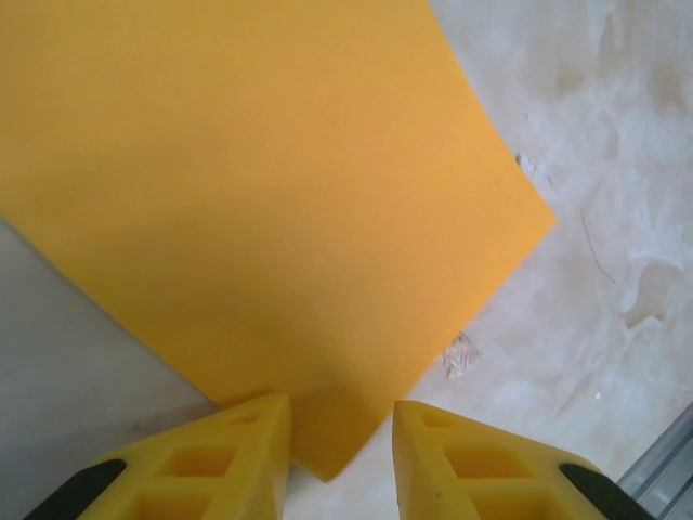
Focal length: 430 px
Input: Tell me if the spot at 103,436 is farther away than the spot at 689,223. Return JSON.
Output: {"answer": false}
Input: How far does the spot at 682,282 sit from the spot at 103,436 in centimetres? A rough figure will do. Return JSON.
Output: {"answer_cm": 22}
Input: Is the spot at 682,282 nearer to the point the photo was taken from than the spot at 73,412? Return JSON.
Output: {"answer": false}
Input: Which is farther from the spot the photo was taken from, the spot at 47,155 or the spot at 577,118? Return JSON.
Output: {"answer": "spot at 577,118"}
Input: At what distance from the camera does the spot at 238,353 appear in centimetres? A rough figure will do. Return JSON.
Output: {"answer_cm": 9}
Input: Checking: how far is the spot at 577,118 from the spot at 238,353 in centimetres? A rough figure will do. Return JSON.
Output: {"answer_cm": 12}
Input: Tell me the distance between the spot at 73,412 and the spot at 689,223. (in centimetres) A rough figure will do. Return JSON.
Output: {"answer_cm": 23}
